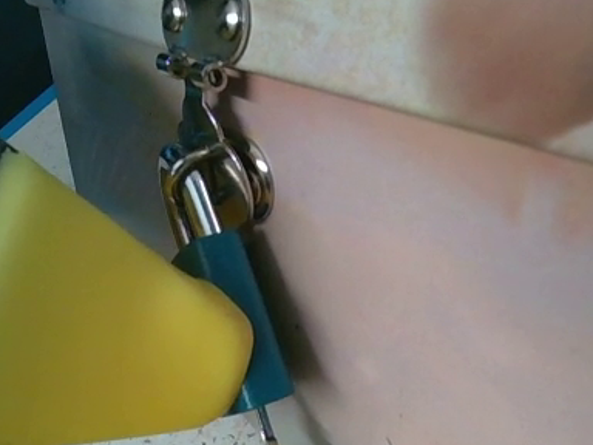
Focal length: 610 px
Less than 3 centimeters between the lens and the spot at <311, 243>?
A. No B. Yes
A
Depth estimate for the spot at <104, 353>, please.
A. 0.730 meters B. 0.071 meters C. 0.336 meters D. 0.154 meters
B
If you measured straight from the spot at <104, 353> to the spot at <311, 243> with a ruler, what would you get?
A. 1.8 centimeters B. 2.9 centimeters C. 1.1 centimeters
B
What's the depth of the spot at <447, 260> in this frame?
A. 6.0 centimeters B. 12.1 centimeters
A
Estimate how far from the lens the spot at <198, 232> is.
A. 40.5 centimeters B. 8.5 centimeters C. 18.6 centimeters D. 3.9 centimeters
B
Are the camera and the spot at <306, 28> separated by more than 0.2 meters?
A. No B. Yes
A
